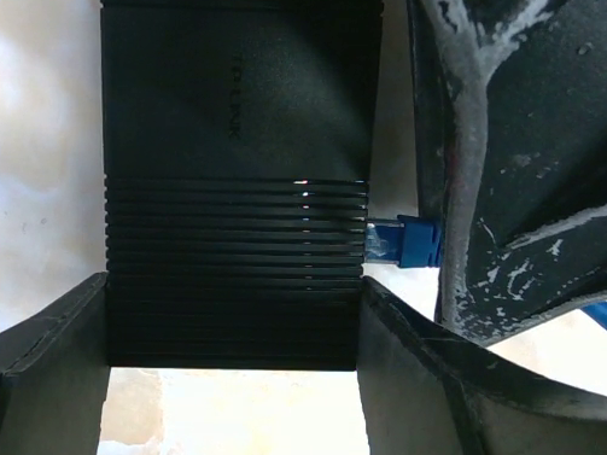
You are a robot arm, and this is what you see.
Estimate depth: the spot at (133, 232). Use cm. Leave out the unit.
12.3
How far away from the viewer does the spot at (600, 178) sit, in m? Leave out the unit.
0.092
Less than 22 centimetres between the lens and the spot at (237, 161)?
Yep.
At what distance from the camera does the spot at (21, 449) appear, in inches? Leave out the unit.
3.0
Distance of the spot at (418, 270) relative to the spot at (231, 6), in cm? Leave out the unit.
9.6
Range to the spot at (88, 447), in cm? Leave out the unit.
11.4
